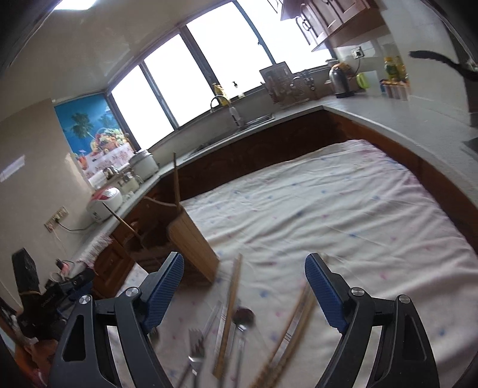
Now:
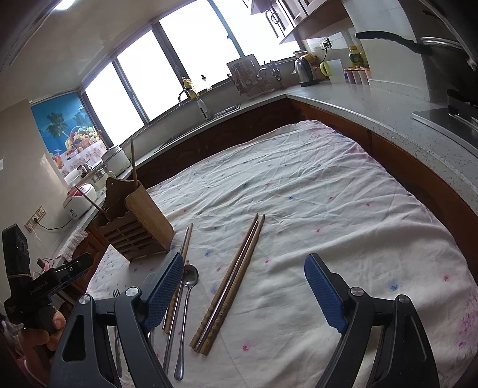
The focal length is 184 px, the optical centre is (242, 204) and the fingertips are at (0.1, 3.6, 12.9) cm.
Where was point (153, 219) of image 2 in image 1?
[198, 250]
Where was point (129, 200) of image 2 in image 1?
[171, 230]
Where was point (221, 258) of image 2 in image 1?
[280, 302]
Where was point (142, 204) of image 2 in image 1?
[186, 235]
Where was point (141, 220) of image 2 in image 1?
[185, 253]
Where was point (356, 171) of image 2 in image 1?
[414, 207]
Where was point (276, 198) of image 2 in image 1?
[337, 235]
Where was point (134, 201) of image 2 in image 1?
[178, 231]
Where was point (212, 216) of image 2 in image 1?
[265, 249]
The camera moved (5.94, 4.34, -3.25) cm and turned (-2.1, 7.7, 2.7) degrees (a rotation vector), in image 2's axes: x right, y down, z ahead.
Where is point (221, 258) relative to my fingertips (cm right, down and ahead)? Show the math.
In image 1: (280, 302)
Lens distortion: too large to triangulate
Depth by eye ≈ 26.9 cm
Right of the camera ≈ -3.1 cm
Down from the camera ≈ 8.2 cm
From the fingertips = (right, down, depth) - fingertips = (-3.1, 8.2, 26.9) - (0.1, 3.6, 12.9) = (-3.2, 4.6, 14.0) cm
Would closing now pinch that exact spot? no
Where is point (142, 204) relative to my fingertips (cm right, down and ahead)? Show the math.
In image 1: (186, 235)
Lens distortion: large, but it mostly cancels out here
Corrected for the turn = (186, 235) rotated by (2.1, -7.7, -2.7) degrees = (160, 233)
Parallax in y = 233 - 204 = 29 px
Pixels from centre = 233 - 204 = 29 px
Depth = (focal length * move down - pixels from centre * move ahead) / parallax = (184 * 4.34 - 29 * (-3.25)) / 29 = (798.56 - (-94.25)) / 29 = 892.81 / 29 = 30.8 cm
Right of the camera ≈ -18.6 cm
Down from the camera ≈ 0.0 cm
From the fingertips = (right, down, depth) - fingertips = (-18.6, 0.0, 30.8) - (0.1, 3.6, 12.9) = (-18.7, -3.6, 17.9) cm
Would closing now pinch that exact spot? no
